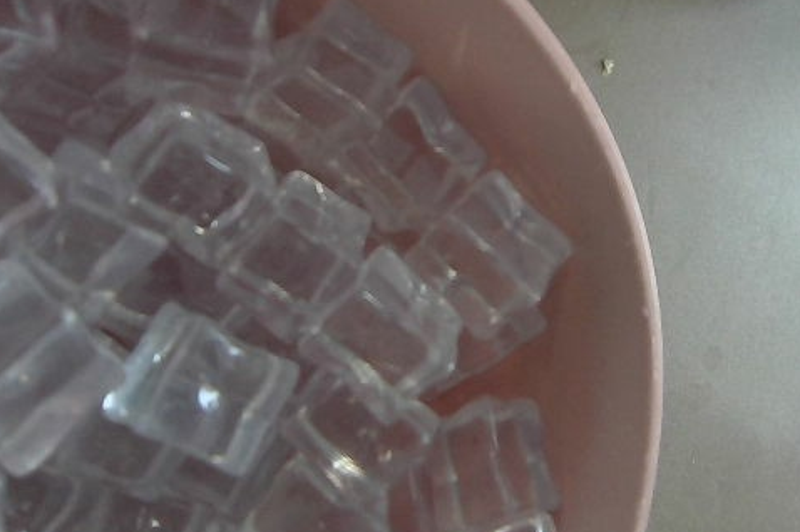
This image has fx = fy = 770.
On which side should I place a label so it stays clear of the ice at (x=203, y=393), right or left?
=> right
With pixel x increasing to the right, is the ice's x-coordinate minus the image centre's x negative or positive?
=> negative
